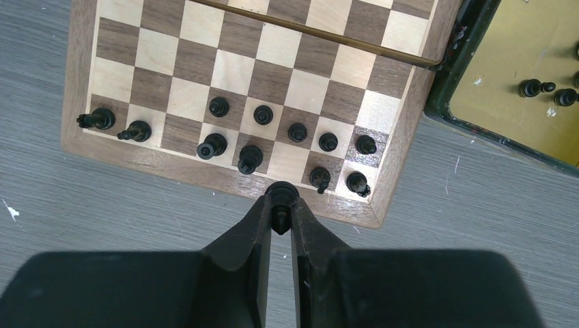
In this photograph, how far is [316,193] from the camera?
0.850 feet

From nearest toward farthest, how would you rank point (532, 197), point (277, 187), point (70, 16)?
point (277, 187) → point (70, 16) → point (532, 197)

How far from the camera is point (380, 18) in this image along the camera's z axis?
0.743 feet

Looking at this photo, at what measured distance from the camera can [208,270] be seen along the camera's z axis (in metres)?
0.04

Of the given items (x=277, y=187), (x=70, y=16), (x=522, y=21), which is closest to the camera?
(x=277, y=187)

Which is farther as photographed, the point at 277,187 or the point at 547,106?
the point at 547,106

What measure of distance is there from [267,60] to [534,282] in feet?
1.16

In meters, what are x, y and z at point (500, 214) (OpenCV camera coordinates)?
(0.215, 0.047, 0.292)

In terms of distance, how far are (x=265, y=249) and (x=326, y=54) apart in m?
0.18

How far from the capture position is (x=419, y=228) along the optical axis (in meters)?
0.29

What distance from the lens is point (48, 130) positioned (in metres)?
0.27

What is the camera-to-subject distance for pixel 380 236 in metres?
0.29

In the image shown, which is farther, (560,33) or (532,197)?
(532,197)

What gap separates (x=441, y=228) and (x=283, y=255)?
0.16 metres

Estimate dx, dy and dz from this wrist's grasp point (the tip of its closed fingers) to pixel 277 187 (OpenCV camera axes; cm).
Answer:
(-0.2, -0.7, 1.6)

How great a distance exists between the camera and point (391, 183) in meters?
0.26

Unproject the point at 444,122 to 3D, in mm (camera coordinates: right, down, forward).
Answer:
(130, -37, 241)

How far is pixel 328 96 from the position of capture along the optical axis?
240 mm

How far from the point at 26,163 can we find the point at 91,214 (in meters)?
0.07

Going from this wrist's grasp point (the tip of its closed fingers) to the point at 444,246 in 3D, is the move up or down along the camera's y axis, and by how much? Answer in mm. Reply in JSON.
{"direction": "down", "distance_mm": 62}

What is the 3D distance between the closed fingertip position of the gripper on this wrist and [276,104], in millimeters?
115

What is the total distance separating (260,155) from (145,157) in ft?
0.32

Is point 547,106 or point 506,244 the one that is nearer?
point 547,106

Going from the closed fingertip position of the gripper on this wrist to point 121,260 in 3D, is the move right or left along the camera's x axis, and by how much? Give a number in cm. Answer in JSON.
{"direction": "left", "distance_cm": 1.6}

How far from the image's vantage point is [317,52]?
232 mm

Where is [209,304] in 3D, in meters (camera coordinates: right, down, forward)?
(-0.012, 0.021, 0.045)

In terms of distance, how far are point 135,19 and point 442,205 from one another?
0.32 metres
